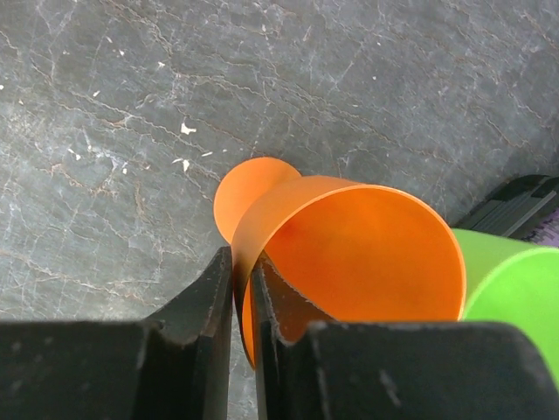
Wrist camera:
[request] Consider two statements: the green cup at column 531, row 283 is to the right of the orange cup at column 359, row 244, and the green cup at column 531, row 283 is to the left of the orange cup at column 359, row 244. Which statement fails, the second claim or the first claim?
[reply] the second claim
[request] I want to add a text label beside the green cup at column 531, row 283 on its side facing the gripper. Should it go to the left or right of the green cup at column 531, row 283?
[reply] left
